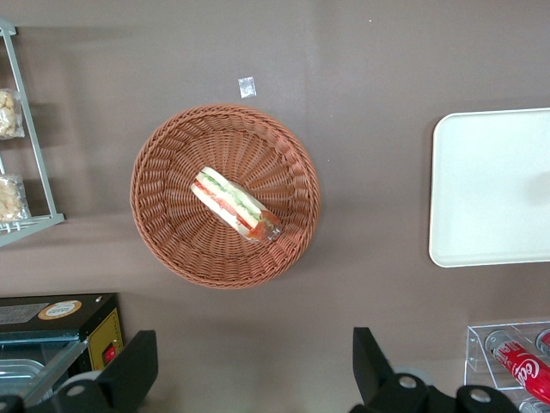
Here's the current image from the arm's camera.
Direction in the image for moving the tray seen at <490, 218> to the basket seen at <234, 139>? Answer up or down.

Up

If the robot picked up the tray seen at <490, 218>, would it need to carry it left or right to reach the basket seen at <234, 139>?

Left

Does the basket seen at <234, 139> span more than 200 millimetres in width?

Yes

